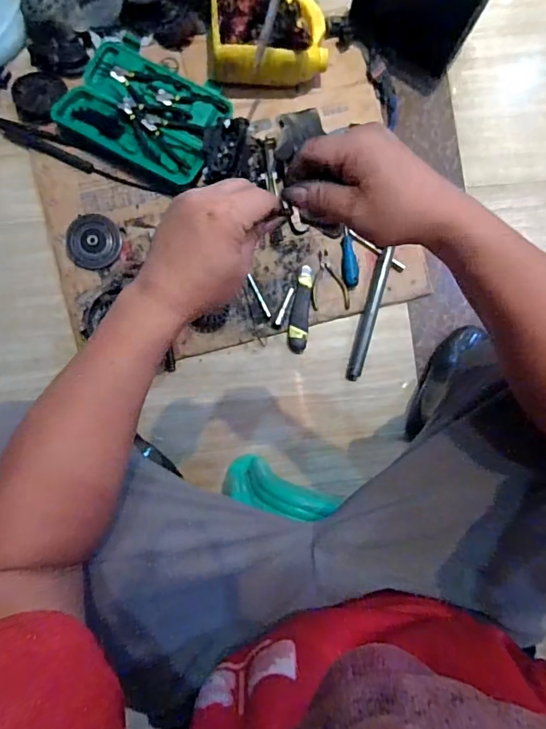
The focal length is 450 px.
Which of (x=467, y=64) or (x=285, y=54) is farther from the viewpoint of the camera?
(x=467, y=64)

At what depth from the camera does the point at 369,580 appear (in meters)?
0.46

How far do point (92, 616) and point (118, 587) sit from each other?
1.10 inches

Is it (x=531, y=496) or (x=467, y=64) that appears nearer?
(x=531, y=496)

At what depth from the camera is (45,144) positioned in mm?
887

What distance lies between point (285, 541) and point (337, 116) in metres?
0.83

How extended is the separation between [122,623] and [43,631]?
0.15 m

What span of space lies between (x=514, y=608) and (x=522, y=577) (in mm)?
32

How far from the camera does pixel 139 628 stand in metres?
0.41

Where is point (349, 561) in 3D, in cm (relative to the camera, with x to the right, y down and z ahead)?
(7.8, 20.3, 46.7)

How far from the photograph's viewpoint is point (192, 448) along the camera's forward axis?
0.85 metres

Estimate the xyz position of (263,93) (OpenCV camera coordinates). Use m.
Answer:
(-0.020, -0.540, 0.903)

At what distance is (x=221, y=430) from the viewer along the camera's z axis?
862mm

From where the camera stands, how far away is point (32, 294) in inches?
34.25

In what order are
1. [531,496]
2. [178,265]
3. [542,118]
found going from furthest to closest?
[542,118] → [531,496] → [178,265]

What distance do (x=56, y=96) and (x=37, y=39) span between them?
0.14 m

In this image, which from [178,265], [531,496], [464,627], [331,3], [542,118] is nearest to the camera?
[178,265]

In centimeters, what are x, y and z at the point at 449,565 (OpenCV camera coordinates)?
(17.6, 20.0, 45.2)

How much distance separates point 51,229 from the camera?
34.62 inches

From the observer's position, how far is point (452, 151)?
3.096ft

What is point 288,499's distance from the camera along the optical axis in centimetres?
66.4

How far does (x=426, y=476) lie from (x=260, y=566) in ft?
0.65

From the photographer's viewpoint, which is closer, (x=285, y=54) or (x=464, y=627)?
(x=464, y=627)
